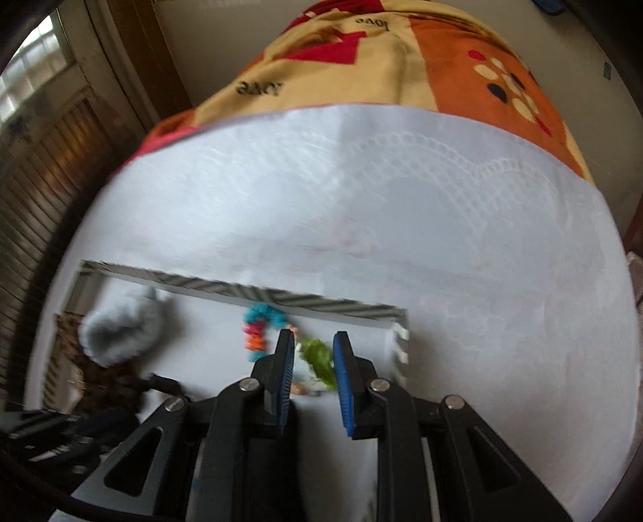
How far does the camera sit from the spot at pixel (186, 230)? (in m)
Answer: Close to 0.200 m.
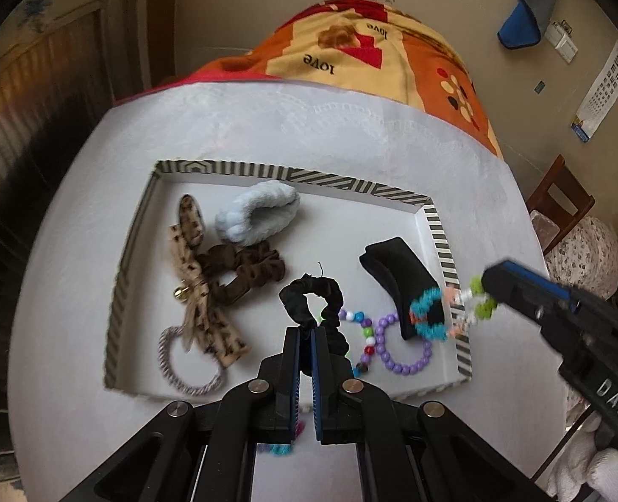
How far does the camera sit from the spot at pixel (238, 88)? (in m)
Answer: Close to 0.297 m.
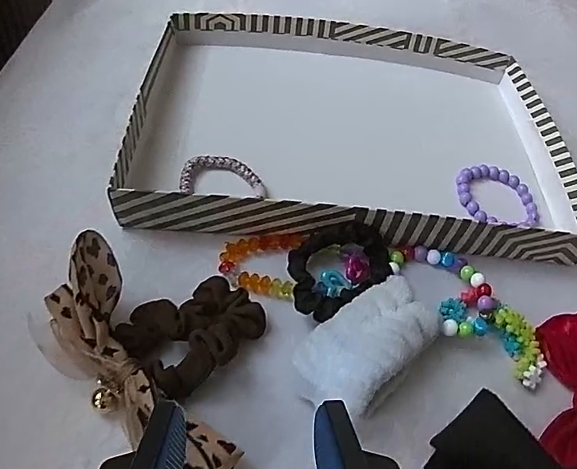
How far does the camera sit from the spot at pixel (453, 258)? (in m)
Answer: Close to 0.301 m.
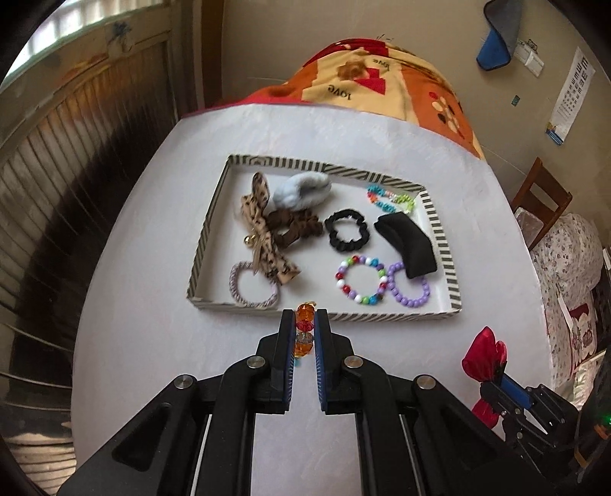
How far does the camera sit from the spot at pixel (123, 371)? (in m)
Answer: Close to 0.182 m.
